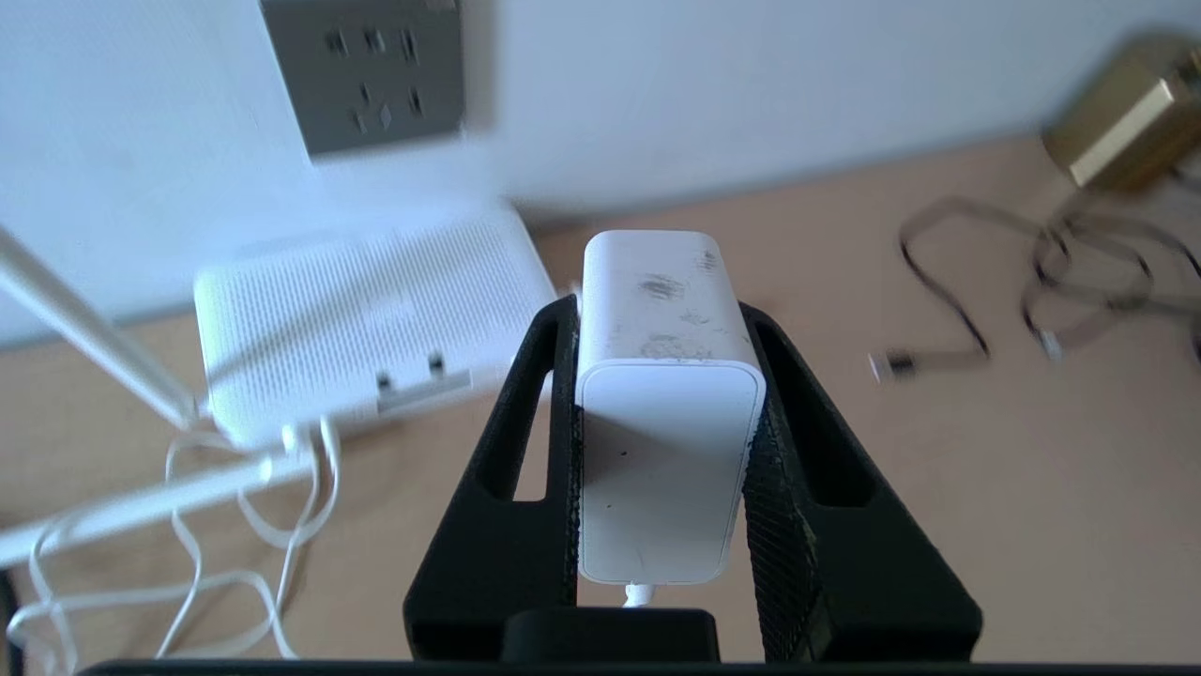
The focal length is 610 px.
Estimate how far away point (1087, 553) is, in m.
0.422
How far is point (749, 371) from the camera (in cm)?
9.9
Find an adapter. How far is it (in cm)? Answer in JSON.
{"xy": [669, 414], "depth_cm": 10.4}
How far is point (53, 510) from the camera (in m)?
0.332
